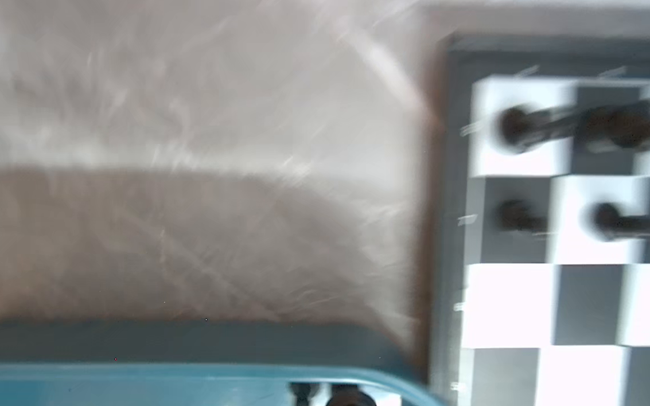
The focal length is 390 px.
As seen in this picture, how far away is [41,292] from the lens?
18.8 cm

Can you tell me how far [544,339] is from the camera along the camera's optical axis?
0.162 metres

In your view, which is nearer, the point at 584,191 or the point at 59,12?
the point at 584,191

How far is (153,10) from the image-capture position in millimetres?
175

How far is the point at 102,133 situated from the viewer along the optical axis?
0.181 meters

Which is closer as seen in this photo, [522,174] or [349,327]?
[522,174]

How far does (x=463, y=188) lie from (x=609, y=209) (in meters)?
0.063

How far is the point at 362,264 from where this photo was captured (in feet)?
0.597

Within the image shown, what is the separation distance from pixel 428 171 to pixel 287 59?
3.10 inches

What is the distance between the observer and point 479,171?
15.6 centimetres

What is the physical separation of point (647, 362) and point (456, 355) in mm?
89

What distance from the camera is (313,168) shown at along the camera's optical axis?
0.179 meters

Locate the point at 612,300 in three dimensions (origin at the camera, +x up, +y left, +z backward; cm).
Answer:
(-4.1, -12.7, -16.0)

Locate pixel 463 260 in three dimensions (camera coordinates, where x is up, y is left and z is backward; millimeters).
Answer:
(-23, -59, -160)

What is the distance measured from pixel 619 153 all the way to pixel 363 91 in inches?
4.38

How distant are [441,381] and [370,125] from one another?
112 millimetres

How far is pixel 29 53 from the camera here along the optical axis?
178mm

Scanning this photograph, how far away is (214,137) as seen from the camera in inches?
7.06

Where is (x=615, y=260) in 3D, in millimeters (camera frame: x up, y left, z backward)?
(-23, -127, -158)

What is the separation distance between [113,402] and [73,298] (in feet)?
0.166
